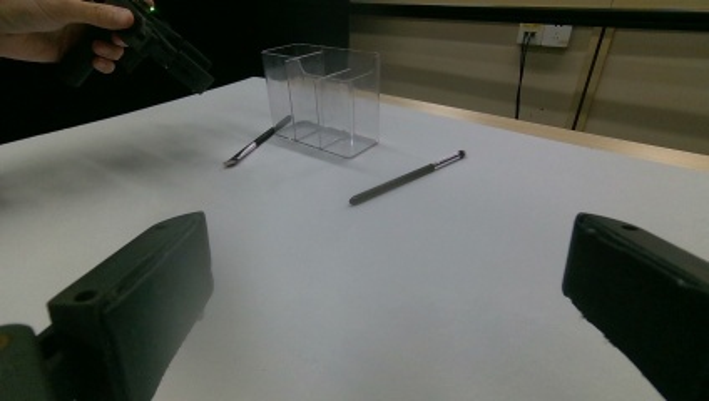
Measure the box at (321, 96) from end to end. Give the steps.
Physical size ≈ 12.3 cm
Endpoints: (321, 45), (321, 149)
Size in the image = 149 − 45 = 104 px
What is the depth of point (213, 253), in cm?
27.1
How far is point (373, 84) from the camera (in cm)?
38.2
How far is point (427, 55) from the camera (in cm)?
155.6
